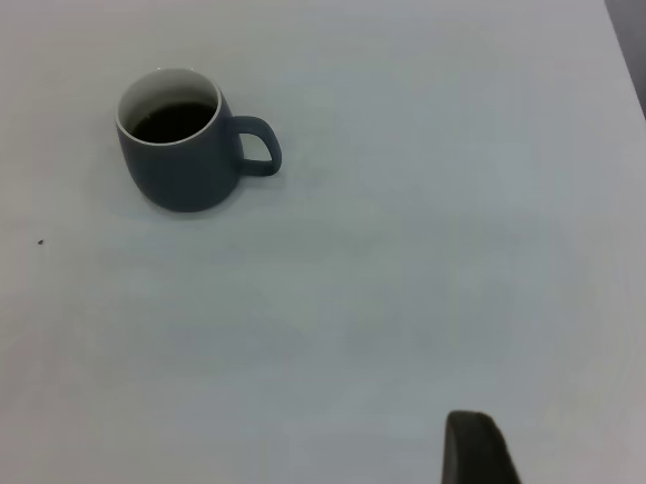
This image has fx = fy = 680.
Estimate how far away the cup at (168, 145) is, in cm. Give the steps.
Actual size ≈ 9.3 cm
Opposite edges: (128, 168), (230, 113)
Apparent size = √((230 - 128)² + (168 - 113)²) = 116 px
Depth = focal length · actual size / apparent size = 680 · 9.3 / 116 = 54.5 cm
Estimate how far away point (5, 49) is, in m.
0.684
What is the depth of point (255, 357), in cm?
52.1
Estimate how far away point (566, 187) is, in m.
0.601
